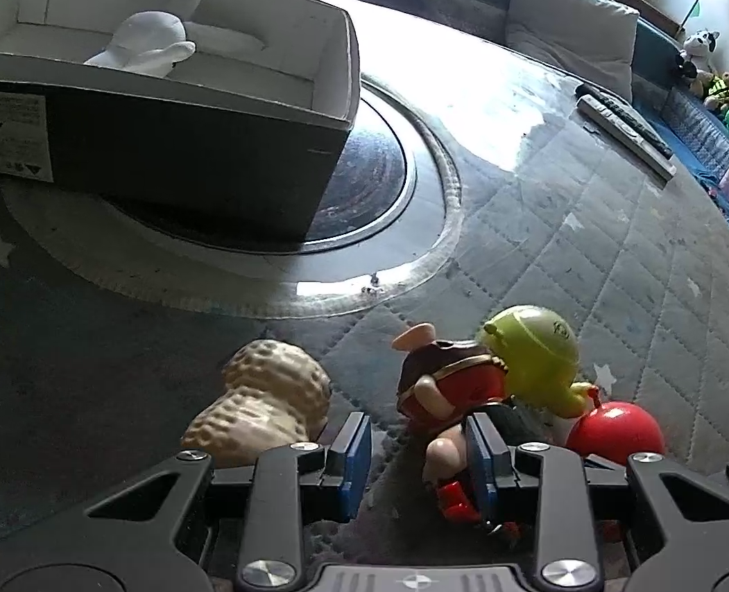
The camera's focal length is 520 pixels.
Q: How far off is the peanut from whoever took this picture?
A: 16.6 centimetres
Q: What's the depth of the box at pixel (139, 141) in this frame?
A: 21.5 centimetres
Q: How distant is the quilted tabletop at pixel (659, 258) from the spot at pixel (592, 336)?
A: 17.1 centimetres
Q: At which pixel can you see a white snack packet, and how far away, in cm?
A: I don't see a white snack packet.
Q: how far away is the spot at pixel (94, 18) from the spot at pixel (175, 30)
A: 11.9 centimetres
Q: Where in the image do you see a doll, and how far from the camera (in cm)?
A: (451, 390), 19.3 centimetres
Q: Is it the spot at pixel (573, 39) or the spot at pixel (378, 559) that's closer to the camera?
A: The spot at pixel (378, 559)
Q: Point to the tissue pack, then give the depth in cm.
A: No tissue pack in view, so I can't say.
